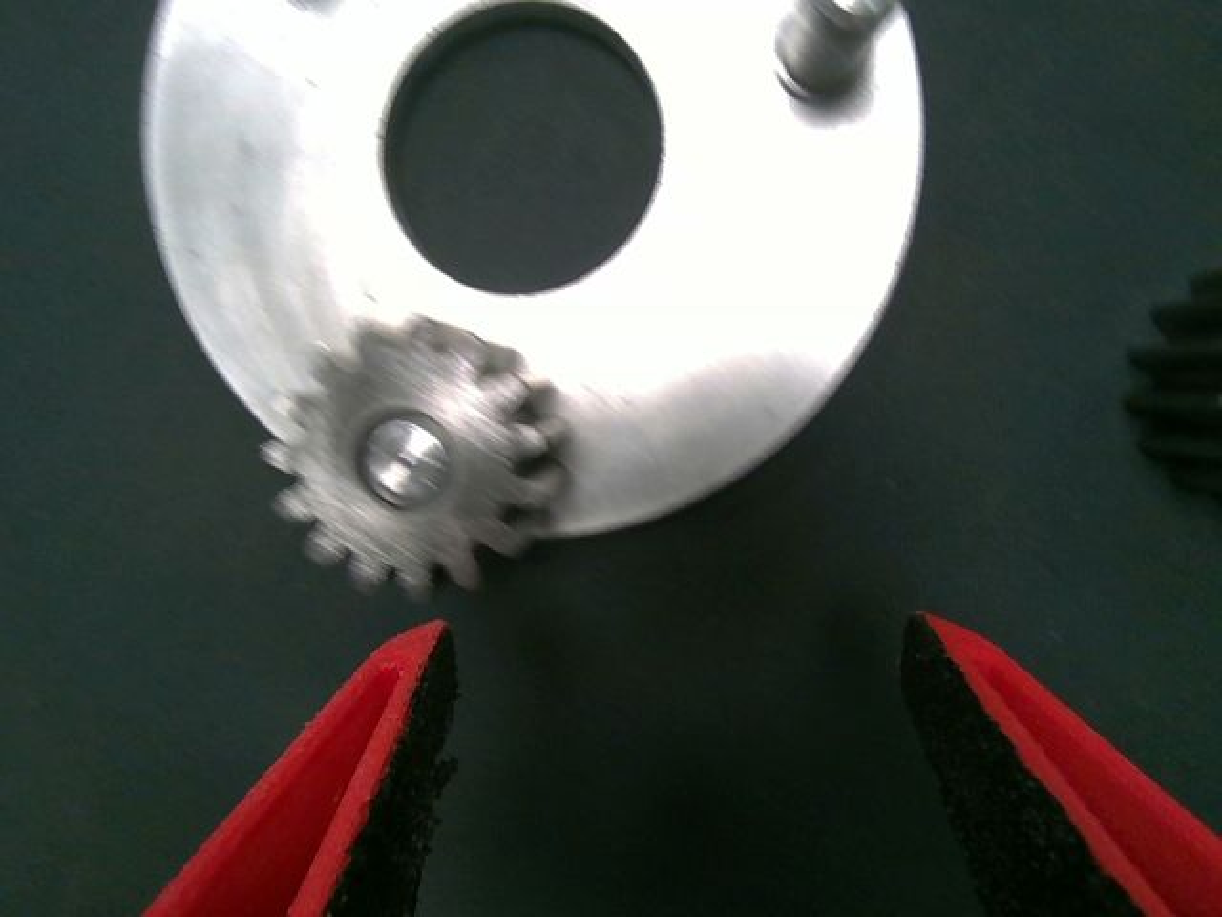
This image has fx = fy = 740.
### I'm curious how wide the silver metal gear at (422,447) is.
39 mm.

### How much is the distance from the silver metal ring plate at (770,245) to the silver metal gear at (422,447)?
68 mm.

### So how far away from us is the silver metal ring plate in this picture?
127 mm.

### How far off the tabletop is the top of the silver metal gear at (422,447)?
33 mm.

